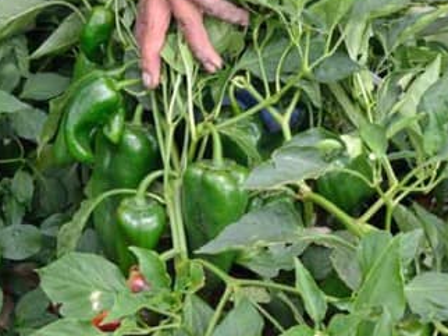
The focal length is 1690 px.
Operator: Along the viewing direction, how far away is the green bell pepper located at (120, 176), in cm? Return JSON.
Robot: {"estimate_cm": 162.3}
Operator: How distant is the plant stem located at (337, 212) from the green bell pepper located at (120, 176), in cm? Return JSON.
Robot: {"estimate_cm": 22.1}
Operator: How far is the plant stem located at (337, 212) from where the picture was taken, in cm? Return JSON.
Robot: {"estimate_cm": 152.5}
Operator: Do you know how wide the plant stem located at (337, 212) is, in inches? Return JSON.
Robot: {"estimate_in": 0.3}
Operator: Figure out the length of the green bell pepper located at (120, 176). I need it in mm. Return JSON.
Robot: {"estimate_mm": 132}
